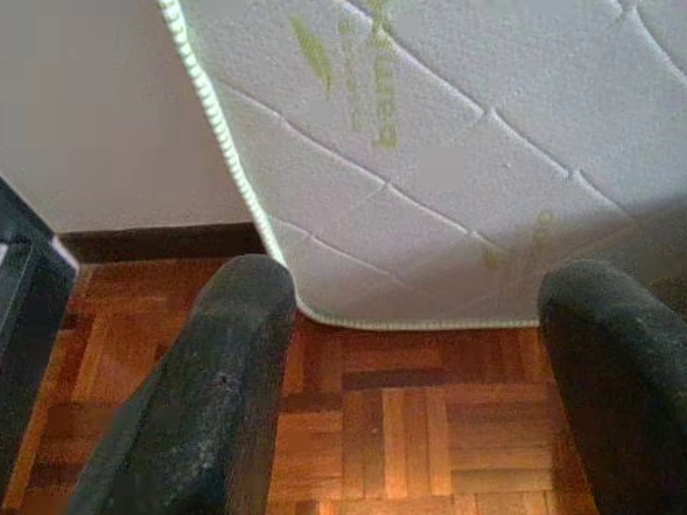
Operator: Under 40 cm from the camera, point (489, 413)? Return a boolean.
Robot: False
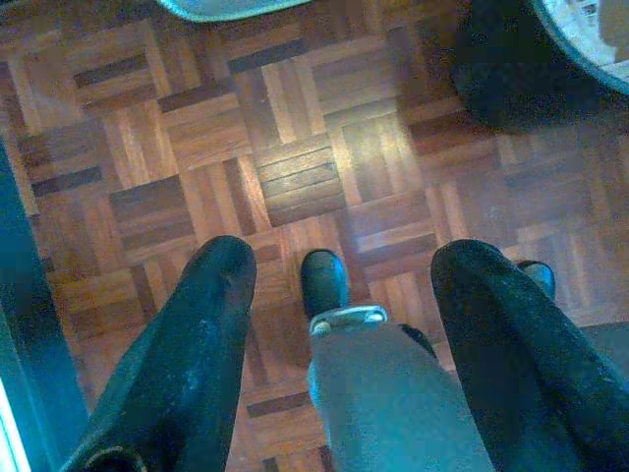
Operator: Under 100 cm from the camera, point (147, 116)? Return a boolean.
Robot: True
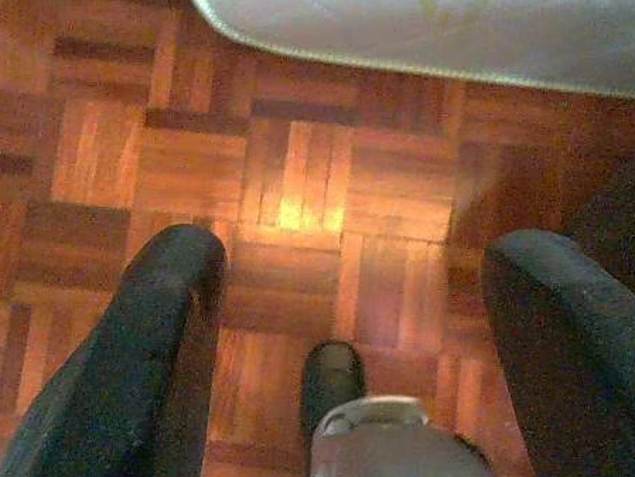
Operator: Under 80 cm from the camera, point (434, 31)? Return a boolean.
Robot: True
